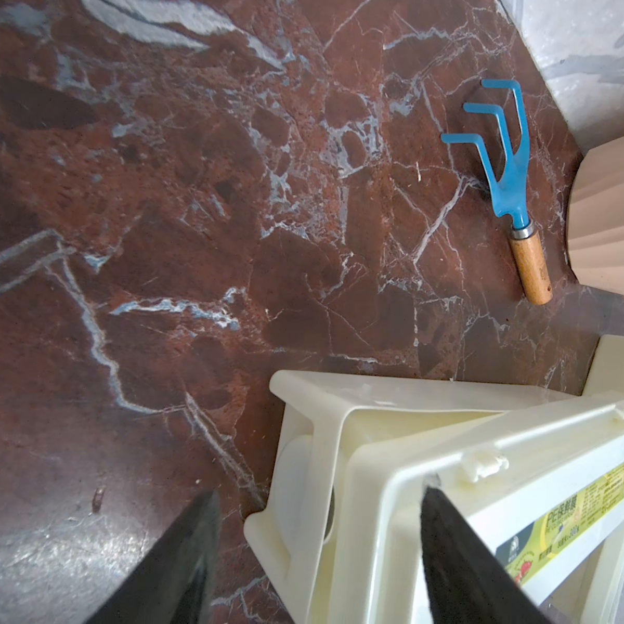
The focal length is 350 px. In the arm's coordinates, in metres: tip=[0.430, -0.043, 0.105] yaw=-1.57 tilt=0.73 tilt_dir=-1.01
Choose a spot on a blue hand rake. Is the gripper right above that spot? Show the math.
Blue hand rake: pixel (513, 177)
Where the gripper would land: (202, 406)
Gap right in the image: about 0.238 m
Gap up in the image: about 0.128 m
Image right, in the arm's axes = (cos(yaw), sin(yaw)) = (cos(-1.57), sin(-1.57)) = (0.001, -1.000)
Image up, in the arm's axes = (-sin(yaw), cos(yaw)) = (1.000, 0.001)
Move = gap right * image right + gap up * image up = 0.238 * (0.001, -1.000) + 0.128 * (1.000, 0.001) = (0.128, -0.238) m
Target = tip + move = (0.430, -0.043) + (0.128, -0.238) = (0.558, -0.281) m
Length of the move = sqrt(0.128^2 + (-0.238)^2) = 0.270 m
Lined up (within 0.02 m)? 0.270 >= 0.02, so no
